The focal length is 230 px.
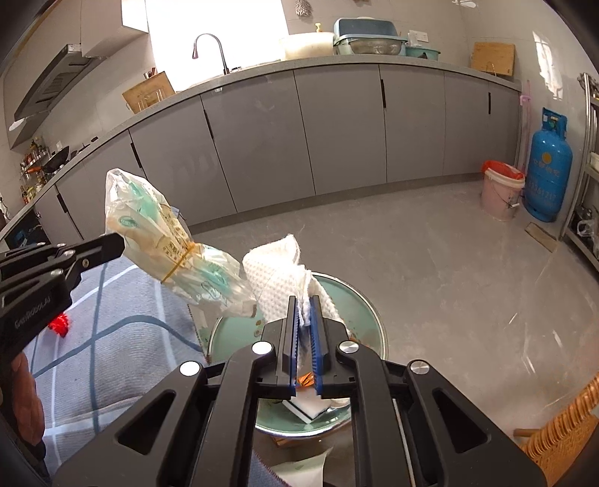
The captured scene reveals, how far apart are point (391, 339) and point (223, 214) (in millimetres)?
1003

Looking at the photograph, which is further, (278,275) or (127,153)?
(127,153)

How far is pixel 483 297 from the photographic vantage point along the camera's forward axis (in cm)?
62.2

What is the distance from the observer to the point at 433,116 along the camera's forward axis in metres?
0.940

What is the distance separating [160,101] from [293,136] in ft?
2.186

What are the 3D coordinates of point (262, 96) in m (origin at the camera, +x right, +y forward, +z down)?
(-0.164, 0.849, -0.653)

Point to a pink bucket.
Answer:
[499,196]

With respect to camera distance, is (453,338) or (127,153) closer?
(453,338)

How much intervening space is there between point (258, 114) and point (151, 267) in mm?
964

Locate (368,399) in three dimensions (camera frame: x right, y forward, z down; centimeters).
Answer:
(1.9, 5.1, 4.1)

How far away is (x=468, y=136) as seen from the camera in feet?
3.293

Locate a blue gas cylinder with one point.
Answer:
(547,168)

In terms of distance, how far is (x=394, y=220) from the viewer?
1.046 m

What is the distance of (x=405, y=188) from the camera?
1218mm

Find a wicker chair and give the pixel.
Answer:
[558,435]

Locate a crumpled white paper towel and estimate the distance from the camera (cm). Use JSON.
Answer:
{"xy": [279, 278], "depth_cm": 14.1}

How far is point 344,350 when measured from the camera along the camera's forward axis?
75 mm

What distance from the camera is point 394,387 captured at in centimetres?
6.1

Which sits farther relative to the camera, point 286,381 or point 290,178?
point 290,178

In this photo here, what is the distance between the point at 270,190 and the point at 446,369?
106.9 centimetres

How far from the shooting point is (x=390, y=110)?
92.6cm
